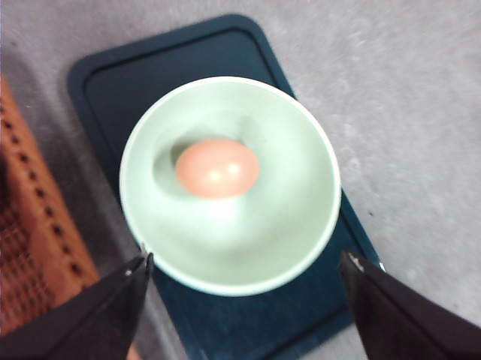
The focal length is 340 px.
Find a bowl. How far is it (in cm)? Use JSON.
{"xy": [241, 245], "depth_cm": 24.7}
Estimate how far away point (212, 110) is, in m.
0.241
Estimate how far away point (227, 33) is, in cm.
29.4
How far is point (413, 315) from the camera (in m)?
0.083
